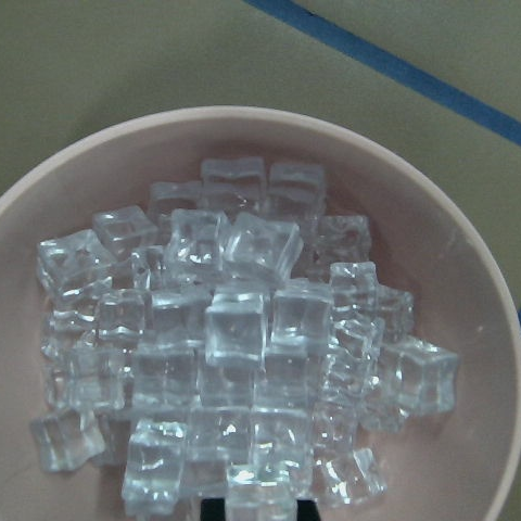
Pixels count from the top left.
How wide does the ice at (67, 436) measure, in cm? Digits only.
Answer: 2.6
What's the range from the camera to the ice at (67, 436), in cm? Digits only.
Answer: 21.7
